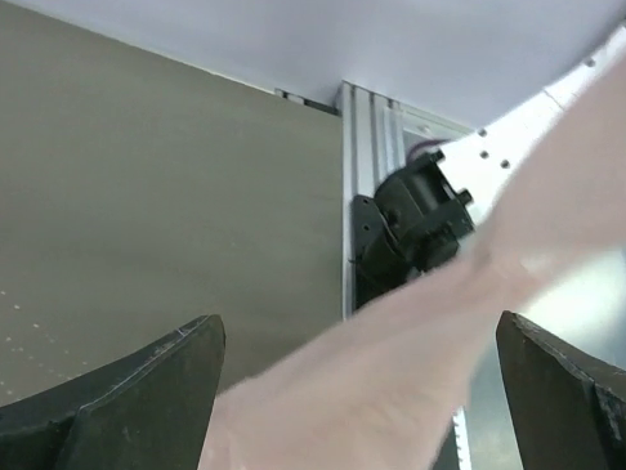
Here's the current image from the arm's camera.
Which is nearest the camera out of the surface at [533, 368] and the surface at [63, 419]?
surface at [63, 419]
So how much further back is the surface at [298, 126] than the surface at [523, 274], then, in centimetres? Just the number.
48.2
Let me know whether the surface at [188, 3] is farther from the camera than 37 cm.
yes
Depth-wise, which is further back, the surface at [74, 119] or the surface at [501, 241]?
surface at [74, 119]
